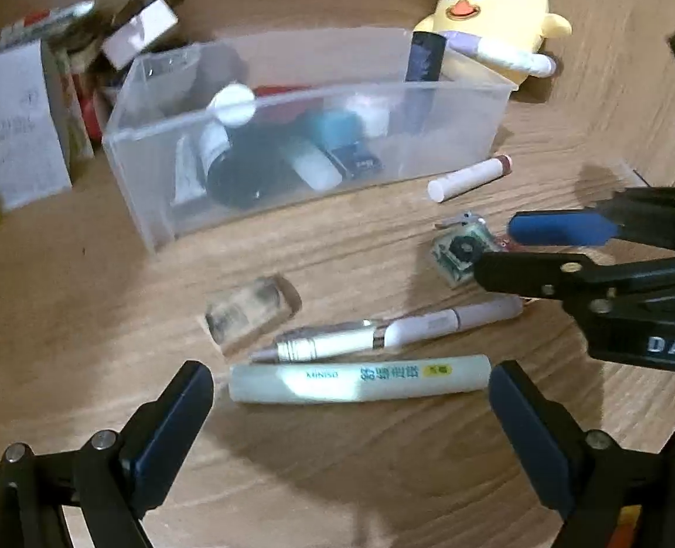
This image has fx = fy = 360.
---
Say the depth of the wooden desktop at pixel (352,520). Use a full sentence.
From the lens, the wooden desktop at pixel (352,520) is about 4.3 inches away.
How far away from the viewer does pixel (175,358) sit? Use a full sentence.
From the viewpoint of this photo, pixel (175,358) is 6.0 inches away.
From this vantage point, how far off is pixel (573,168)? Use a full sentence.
In camera coordinates, pixel (573,168) has a depth of 10.9 inches.
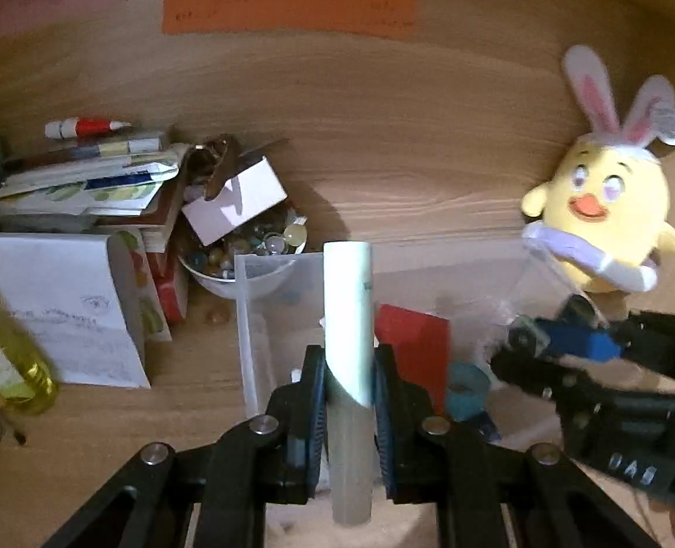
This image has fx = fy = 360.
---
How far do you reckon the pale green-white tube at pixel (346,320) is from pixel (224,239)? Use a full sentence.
Going straight from the pale green-white tube at pixel (346,320) to pixel (224,239) covers 7.0 inches.
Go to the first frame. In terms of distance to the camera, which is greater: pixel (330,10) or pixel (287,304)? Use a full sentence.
Between pixel (330,10) and pixel (287,304), the object deeper in the scene is pixel (330,10).
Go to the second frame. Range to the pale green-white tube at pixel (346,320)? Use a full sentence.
The pale green-white tube at pixel (346,320) is at a depth of 4.3 inches.
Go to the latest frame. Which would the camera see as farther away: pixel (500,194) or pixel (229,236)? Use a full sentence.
Ranking pixel (500,194) and pixel (229,236) by depth, the farther comes out as pixel (500,194).
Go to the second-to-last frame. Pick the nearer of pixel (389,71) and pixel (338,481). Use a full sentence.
Comparing how far pixel (389,71) and pixel (338,481) are from the camera, the nearer is pixel (338,481).
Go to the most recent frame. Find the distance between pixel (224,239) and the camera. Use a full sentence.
The depth of pixel (224,239) is 10.3 inches.
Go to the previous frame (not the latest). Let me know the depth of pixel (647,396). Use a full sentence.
The camera sees pixel (647,396) at a depth of 5.3 inches.
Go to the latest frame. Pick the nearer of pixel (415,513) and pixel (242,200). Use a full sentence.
Between pixel (242,200) and pixel (415,513), the nearer to the camera turns out to be pixel (415,513).
